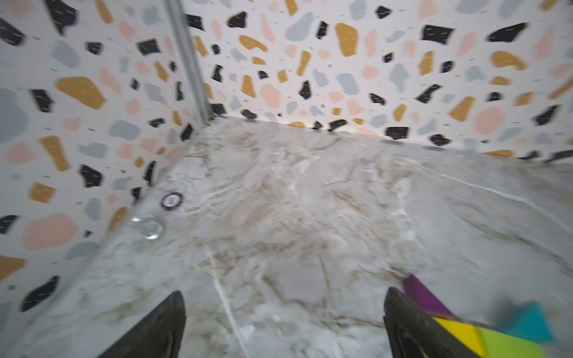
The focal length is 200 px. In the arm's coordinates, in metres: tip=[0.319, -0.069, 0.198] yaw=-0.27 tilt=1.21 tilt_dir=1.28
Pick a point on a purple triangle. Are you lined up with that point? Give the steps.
Purple triangle: at (418, 294)
Spot straight below the gripper: (277, 350)
Gap right in the picture ≈ 0.177 m
Gap up in the picture ≈ 0.050 m
Picture right, in the arm's axes = (cos(yaw), sin(yaw)) = (cos(-0.27), sin(-0.27)) = (0.964, -0.267)
Picture up, in the arm's axes = (-sin(yaw), cos(yaw)) = (0.267, 0.964)
Move = gap right × picture right + gap up × picture up = 0.177 × (0.964, -0.267) + 0.050 × (0.267, 0.964) = (0.184, 0.001) m
New position = tip + move = (0.319, -0.069) + (0.184, 0.001) = (0.503, -0.068) m
Distance to move = √(0.184² + 0.001²) = 0.184 m
Lined up (within 0.02 m)? 0.184 ≥ 0.02, so no
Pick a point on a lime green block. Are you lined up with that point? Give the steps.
Lime green block: at (504, 346)
Spot straight below the gripper: (277, 350)
Gap right in the picture ≈ 0.263 m
Gap up in the picture ≈ 0.001 m
Picture right, in the arm's axes = (cos(yaw), sin(yaw)) = (cos(-0.27), sin(-0.27)) = (0.964, -0.267)
Picture up, in the arm's axes = (-sin(yaw), cos(yaw)) = (0.267, 0.964)
Move = gap right × picture right + gap up × picture up = 0.263 × (0.964, -0.267) + 0.001 × (0.267, 0.964) = (0.254, -0.069) m
New position = tip + move = (0.319, -0.069) + (0.254, -0.069) = (0.573, -0.138) m
Distance to move = √(0.254² + (-0.069)²) = 0.263 m
Lined up (within 0.02 m)? 0.263 ≥ 0.02, so no
